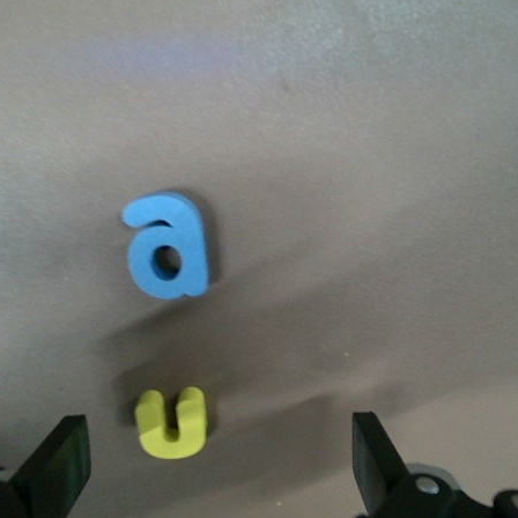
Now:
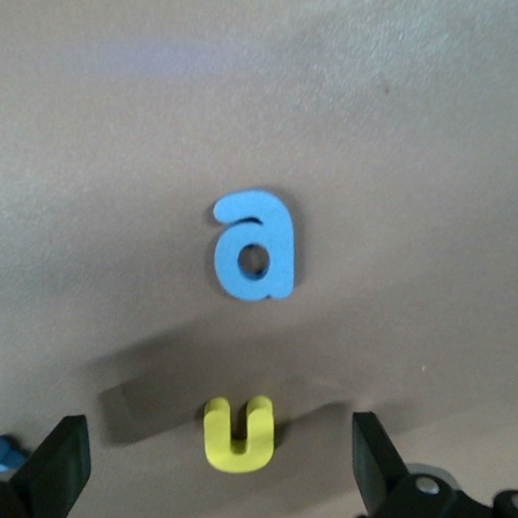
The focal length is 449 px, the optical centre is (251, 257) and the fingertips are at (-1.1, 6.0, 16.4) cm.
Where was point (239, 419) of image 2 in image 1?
[172, 409]
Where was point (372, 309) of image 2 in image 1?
[291, 302]
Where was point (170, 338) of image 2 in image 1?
[99, 336]
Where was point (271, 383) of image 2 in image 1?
[199, 374]
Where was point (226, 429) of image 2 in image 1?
[159, 419]
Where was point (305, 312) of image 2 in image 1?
[225, 307]
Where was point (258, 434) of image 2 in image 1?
[189, 422]
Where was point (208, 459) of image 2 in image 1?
[144, 447]
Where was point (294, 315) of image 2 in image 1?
[213, 310]
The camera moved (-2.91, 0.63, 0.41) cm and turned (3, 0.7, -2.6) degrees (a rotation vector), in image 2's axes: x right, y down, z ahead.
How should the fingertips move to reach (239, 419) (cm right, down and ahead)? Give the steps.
In image 1: (172, 409)
Lens distortion: small
Corrected for the turn = (172, 409) rotated by (-3, -0.7, 2.6) degrees = (157, 432)
Disparity in x = 157 − 239 = -82 px
Pixels from centre = 157 − 251 = -94 px
Depth = (focal length × move right − pixels from centre × move ahead) / disparity = (449 × (-2.91) − (-94) × 0.41) / (-82) = (-1306.59 − (-38.54)) / (-82) = -1268.05 / (-82) = 15.5 cm
Right of the camera = (x − centre x) × depth / focal length = (239 − 251) × 15.5 / 449 = -0.4 cm
Down from the camera = (y − centre y) × depth / focal length = (419 − 257) × 15.5 / 449 = 5.6 cm
Offset = (right, down, depth) − fingertips = (-0.4, 5.6, 15.5) − (-1.1, 6.0, 16.4) = (0.7, -0.4, -0.9) cm
Would the fingertips close on that exact spot? yes
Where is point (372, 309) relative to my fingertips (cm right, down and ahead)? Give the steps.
In image 1: (291, 302)
Lens distortion: small
Corrected for the turn = (291, 302) rotated by (-3, -0.7, 2.6) degrees = (283, 327)
Disparity in x = 283 − 372 = -89 px
Pixels from centre = 283 − 251 = 32 px
Depth = (focal length × move right − pixels from centre × move ahead) / disparity = (449 × (-2.91) − 32 × 0.41) / (-89) = (-1306.59 − 13.12) / (-89) = -1319.71 / (-89) = 14.8 cm
Right of the camera = (x − centre x) × depth / focal length = (372 − 251) × 14.8 / 449 = 4.0 cm
Down from the camera = (y − centre y) × depth / focal length = (309 − 257) × 14.8 / 449 = 1.7 cm
Offset = (right, down, depth) − fingertips = (4.0, 1.7, 14.8) − (-1.1, 6.0, 16.4) = (5.1, -4.3, -1.6) cm
Would the fingertips close on that exact spot? no
